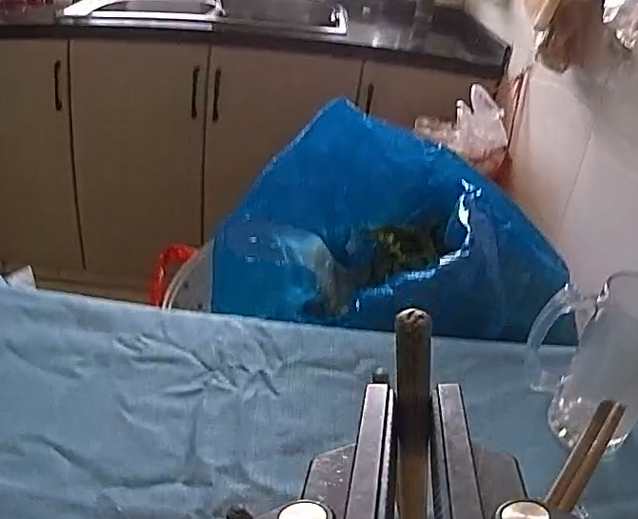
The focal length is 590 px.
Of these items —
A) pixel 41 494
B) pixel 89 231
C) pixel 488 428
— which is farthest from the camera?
pixel 89 231

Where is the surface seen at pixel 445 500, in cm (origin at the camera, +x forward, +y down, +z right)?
(8.6, 3.9, 1.9)

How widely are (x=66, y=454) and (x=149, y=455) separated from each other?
6.7cm

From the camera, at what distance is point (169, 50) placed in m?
1.312

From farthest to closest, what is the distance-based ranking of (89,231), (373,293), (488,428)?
(89,231), (373,293), (488,428)

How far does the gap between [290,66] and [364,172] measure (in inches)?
26.68

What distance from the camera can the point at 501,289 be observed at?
2.198ft

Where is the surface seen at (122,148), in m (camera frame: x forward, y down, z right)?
(1.448, -0.283, -0.519)

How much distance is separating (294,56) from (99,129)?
0.540m

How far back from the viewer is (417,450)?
0.117m

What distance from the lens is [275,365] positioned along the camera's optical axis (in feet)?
1.706

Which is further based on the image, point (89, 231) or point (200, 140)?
point (89, 231)

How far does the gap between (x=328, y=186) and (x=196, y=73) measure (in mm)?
746

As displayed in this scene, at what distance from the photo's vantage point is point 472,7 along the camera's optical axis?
159.7 cm

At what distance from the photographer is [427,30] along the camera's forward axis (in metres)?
1.538

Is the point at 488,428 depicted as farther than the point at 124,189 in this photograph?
No

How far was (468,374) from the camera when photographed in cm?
53.7

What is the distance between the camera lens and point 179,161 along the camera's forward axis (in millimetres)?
1470

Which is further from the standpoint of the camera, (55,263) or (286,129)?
(55,263)

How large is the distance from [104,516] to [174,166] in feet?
3.941

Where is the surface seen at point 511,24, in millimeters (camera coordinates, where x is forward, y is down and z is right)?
(1286, -577, 455)

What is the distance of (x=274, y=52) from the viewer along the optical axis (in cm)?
132.2

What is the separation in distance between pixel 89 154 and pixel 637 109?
1.293 m
